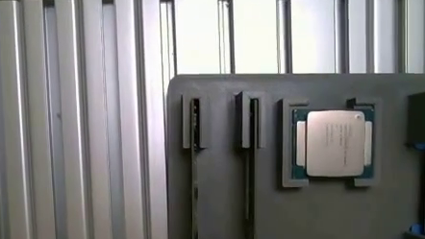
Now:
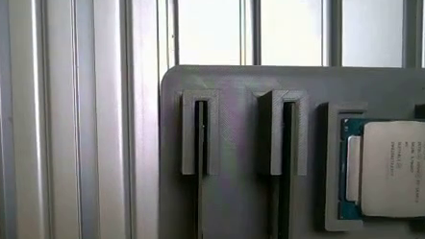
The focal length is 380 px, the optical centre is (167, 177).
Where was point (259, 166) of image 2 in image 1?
[235, 142]
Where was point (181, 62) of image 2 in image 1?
[179, 73]
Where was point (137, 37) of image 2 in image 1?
[148, 56]
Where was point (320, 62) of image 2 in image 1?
[278, 70]
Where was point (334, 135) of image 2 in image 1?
[287, 121]
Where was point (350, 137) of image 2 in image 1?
[298, 122]
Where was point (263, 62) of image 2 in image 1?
[237, 71]
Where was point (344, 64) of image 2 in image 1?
[295, 71]
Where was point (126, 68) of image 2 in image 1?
[141, 78]
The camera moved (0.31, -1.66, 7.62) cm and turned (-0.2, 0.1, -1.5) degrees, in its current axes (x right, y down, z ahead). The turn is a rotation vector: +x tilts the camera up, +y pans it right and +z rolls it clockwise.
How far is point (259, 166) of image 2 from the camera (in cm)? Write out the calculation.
Match in image 1: (235, 142)
Lens distortion: small
Corrected for the turn = (235, 142) rotated by (0.2, -0.1, 1.5) degrees = (235, 142)
Shift in x = 235 - 259 = -24 px
Pixels from centre = 235 - 167 = 68 px
Depth = (focal length * move right - pixels from centre * move ahead) / shift = (380 * 0.31 - 68 * 7.62) / (-24) = (117.8 - 518.16) / (-24) = -400.36 / (-24) = 16.7 cm
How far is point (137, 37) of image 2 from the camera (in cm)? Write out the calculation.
Match in image 1: (148, 56)
Lens distortion: small
Corrected for the turn = (148, 56) rotated by (0.2, -0.1, 1.5) degrees = (151, 54)
Shift in y = 54 - 37 = 17 px
Pixels from centre = 54 - 177 = -123 px
Depth = (focal length * move down - pixels from centre * move ahead) / shift = (380 * (-1.66) - (-123) * 7.62) / 17 = (-630.8 - (-937.26)) / 17 = 306.46 / 17 = 18.0 cm
